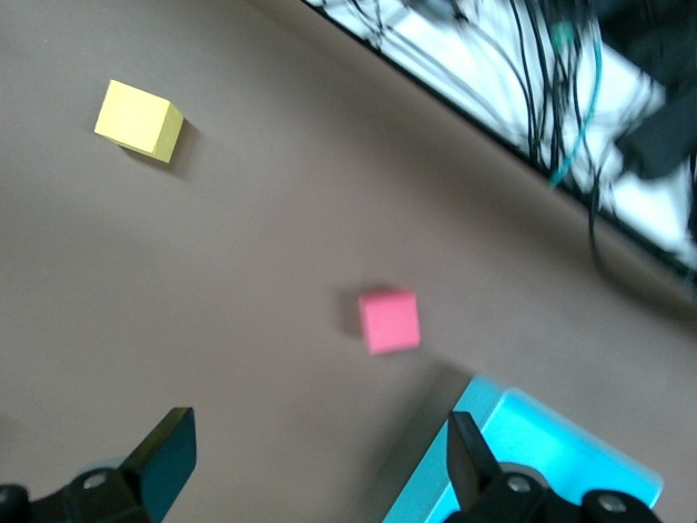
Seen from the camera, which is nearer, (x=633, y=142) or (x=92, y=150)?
(x=92, y=150)

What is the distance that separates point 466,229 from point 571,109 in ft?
0.709

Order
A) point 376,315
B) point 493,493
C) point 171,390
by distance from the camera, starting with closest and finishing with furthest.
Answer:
point 493,493 → point 376,315 → point 171,390

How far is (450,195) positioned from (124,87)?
15.80 inches

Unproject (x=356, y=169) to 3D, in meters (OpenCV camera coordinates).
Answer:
(0.011, -0.118, 0.551)

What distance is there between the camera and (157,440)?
0.414 ft

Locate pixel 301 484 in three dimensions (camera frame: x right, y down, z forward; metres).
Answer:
(-0.062, 0.295, 0.564)

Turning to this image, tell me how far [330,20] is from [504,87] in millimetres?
242

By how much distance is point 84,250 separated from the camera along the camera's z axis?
20.48 inches

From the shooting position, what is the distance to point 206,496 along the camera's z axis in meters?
0.551

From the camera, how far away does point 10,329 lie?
51.6 cm

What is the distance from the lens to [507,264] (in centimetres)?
57.9

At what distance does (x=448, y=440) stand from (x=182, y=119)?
49.8 centimetres

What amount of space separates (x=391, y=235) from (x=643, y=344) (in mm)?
402

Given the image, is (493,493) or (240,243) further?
(240,243)

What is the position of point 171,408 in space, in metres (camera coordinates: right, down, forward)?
(-0.223, 0.185, 0.540)

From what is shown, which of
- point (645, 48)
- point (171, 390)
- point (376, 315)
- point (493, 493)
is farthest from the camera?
point (645, 48)

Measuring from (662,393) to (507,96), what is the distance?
0.483 m

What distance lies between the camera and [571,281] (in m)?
0.590

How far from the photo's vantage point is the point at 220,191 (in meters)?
0.534

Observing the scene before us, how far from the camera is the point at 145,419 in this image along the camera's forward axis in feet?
1.764

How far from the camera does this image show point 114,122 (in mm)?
461

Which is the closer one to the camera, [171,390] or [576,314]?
[171,390]
